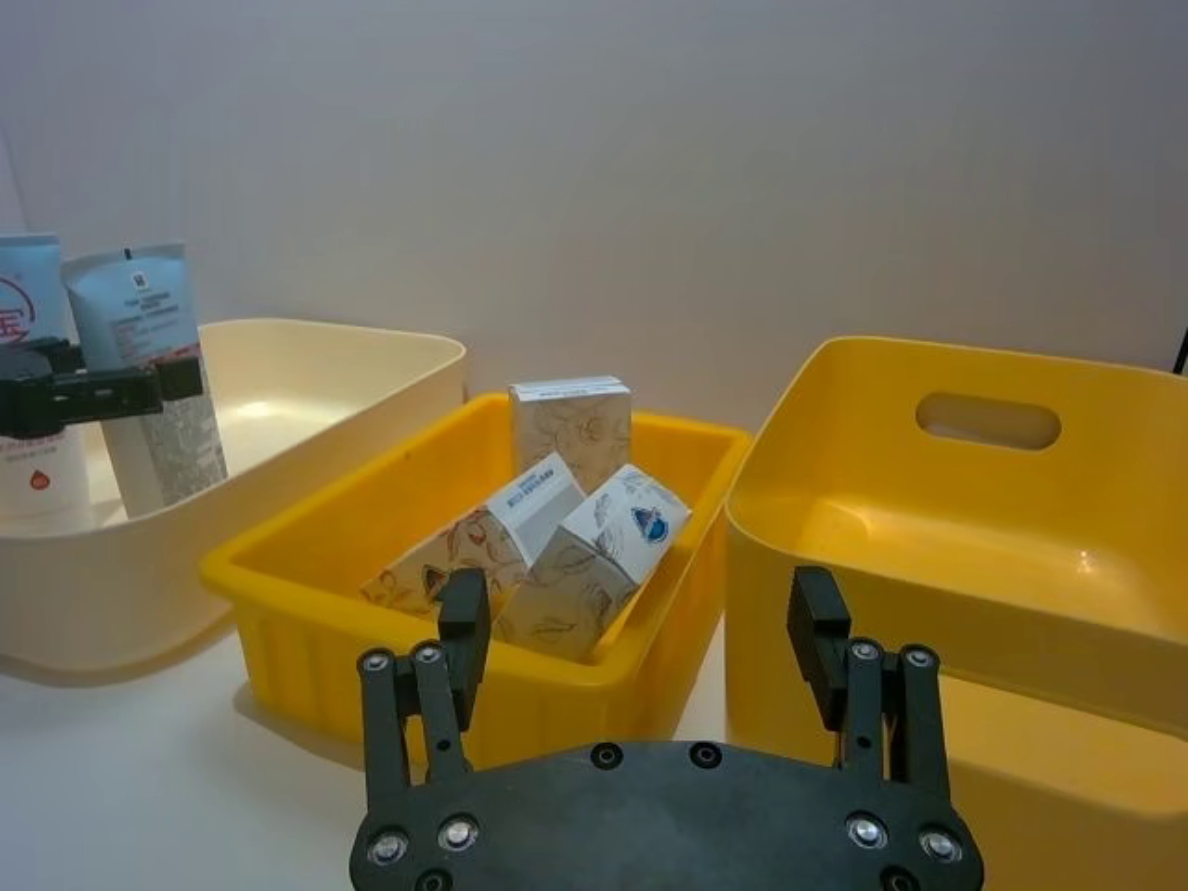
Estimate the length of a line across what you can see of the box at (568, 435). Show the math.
Actual size ~ 6.3 cm
Edge pixels: (512, 439), (629, 431)
Size in the image = sqrt((629 - 512)**2 + (439 - 431)**2) = 117 px
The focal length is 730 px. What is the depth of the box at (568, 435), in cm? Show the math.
Distance from the camera = focal length * actual size / size in the image = 730 * 6.3 / 117 = 39.3 cm
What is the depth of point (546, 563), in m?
0.254
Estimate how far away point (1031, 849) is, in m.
0.212
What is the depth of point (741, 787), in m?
0.111
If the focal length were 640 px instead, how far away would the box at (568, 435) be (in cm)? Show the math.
Distance from the camera = focal length * actual size / size in the image = 640 * 6.3 / 117 = 34.5 cm
